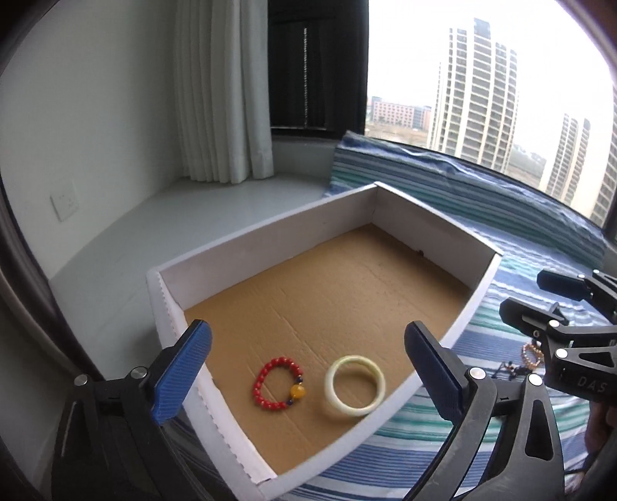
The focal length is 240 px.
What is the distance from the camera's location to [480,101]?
52.9 centimetres

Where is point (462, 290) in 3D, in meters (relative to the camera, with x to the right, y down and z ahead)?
(0.296, 0.066, 0.380)

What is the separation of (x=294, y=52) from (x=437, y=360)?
958 mm

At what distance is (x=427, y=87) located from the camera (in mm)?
588

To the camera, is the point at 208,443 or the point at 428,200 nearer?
the point at 208,443

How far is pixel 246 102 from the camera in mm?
611

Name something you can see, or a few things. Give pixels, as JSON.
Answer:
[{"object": "pale green bangle", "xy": [354, 384]}, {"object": "gold-coloured bead string", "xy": [532, 355]}, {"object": "red bead bracelet", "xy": [276, 380]}, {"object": "pale window ledge", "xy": [162, 231]}]

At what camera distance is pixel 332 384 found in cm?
25.8

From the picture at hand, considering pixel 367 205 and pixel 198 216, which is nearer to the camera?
pixel 367 205

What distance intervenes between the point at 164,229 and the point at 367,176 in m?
0.600

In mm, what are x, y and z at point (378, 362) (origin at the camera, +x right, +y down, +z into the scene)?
(96, 144, 287)

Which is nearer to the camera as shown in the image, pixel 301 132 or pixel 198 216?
pixel 198 216

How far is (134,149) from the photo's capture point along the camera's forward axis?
23.37 inches

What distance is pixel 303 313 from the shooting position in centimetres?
35.4

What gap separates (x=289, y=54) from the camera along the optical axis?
640mm

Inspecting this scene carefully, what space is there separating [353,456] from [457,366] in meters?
0.221

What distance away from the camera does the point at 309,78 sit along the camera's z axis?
2.245 ft

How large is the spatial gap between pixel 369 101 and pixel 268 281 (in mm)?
718
